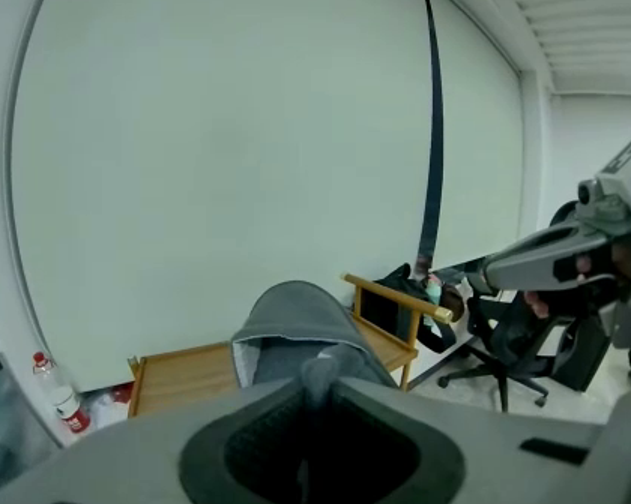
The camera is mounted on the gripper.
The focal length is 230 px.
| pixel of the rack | x=181, y=366 |
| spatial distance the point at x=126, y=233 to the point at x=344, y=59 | 99.2 centimetres. |
